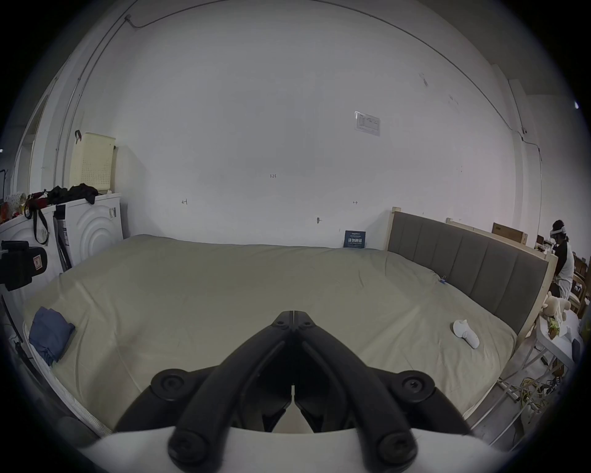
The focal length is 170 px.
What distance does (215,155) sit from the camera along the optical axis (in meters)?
1.032

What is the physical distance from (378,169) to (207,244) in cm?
133.1

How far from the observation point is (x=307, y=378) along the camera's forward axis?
7.1 cm

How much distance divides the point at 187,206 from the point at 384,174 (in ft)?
4.900

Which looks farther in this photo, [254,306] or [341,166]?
[341,166]

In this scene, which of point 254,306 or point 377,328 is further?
point 254,306

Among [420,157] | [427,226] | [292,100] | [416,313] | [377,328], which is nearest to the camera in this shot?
[377,328]

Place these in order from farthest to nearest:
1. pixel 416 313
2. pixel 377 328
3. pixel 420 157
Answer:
pixel 420 157 > pixel 416 313 > pixel 377 328

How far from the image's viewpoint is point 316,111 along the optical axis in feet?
3.383

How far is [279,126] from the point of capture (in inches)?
40.71

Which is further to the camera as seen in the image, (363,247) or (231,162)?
(363,247)

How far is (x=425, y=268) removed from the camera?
2.580ft

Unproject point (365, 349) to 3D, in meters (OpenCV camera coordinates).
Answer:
(0.179, 0.287, 0.368)

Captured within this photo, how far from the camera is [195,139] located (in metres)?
0.979

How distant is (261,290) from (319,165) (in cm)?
91.2

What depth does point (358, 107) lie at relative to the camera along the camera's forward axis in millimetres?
1045

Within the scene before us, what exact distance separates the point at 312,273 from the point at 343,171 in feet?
2.575

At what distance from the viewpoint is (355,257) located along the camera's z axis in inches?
40.41

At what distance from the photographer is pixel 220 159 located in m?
1.045

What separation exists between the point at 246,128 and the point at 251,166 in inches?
10.75

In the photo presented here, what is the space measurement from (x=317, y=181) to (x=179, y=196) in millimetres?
994

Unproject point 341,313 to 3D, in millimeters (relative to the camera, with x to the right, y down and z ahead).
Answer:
(144, 243, 508)

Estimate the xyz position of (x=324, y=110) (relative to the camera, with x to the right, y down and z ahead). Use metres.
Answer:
(0.206, -0.906, 1.032)
